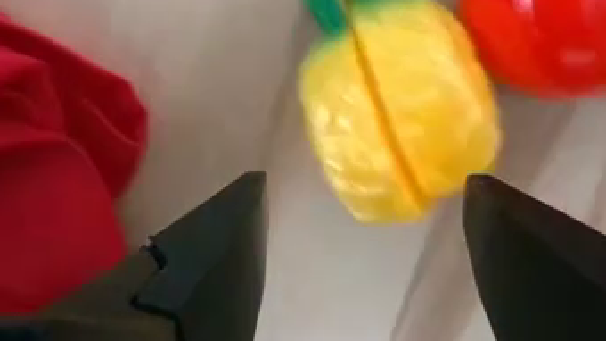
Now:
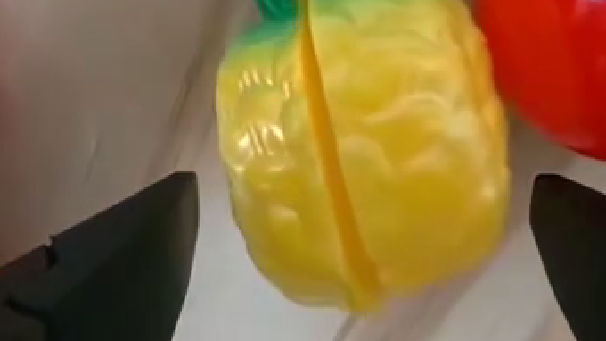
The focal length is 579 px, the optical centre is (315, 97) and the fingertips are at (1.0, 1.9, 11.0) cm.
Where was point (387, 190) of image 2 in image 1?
[423, 132]
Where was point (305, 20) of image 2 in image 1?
[354, 31]
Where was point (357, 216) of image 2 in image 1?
[406, 153]
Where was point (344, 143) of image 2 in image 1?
[390, 106]
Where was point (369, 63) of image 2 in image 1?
[399, 54]
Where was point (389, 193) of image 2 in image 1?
[425, 134]
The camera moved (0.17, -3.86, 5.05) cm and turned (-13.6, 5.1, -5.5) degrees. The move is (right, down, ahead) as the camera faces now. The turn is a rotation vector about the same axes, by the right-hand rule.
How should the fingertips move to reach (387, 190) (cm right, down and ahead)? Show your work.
Same point in image 1: (423, 132)
Lens distortion: small
With the camera's turn undone = (423, 132) rotated by (13.6, -5.1, 5.5) degrees = (374, 2)
Parallax in y = 2 - 190 = -188 px
Pixels from centre = 2 - 97 = -95 px
Depth = (focal length · move down - pixels from centre · move ahead) / parallax = (579 · (-3.86) - (-95) · 5.05) / (-188) = (-2234.94 - (-479.75)) / (-188) = -1755.19 / (-188) = 9.3 cm
Right of the camera = (x - centre x) · depth / focal length = (387 - 315) · 9.3 / 579 = 1.2 cm
Down from the camera = (y - centre y) · depth / focal length = (190 - 97) · 9.3 / 579 = 1.5 cm
From the fingertips = (right, down, depth) - fingertips = (1.2, 1.5, 9.3) - (1.0, 1.9, 11.0) = (0.2, -0.4, -1.7) cm
Between the fingers? yes
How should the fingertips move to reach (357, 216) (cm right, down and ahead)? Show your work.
Same point in image 1: (406, 153)
Lens distortion: small
With the camera's turn undone = (406, 153) rotated by (13.6, -5.1, 5.5) degrees = (355, 21)
Parallax in y = 21 - 216 = -195 px
Pixels from centre = 21 - 97 = -76 px
Depth = (focal length · move down - pixels from centre · move ahead) / parallax = (579 · (-3.86) - (-76) · 5.05) / (-195) = (-2234.94 - (-383.8)) / (-195) = -1851.14 / (-195) = 9.5 cm
Right of the camera = (x - centre x) · depth / focal length = (357 - 315) · 9.5 / 579 = 0.7 cm
Down from the camera = (y - centre y) · depth / focal length = (216 - 97) · 9.5 / 579 = 2.0 cm
From the fingertips = (right, down, depth) - fingertips = (0.7, 2.0, 9.5) - (1.0, 1.9, 11.0) = (-0.3, 0.1, -1.5) cm
Between the fingers? yes
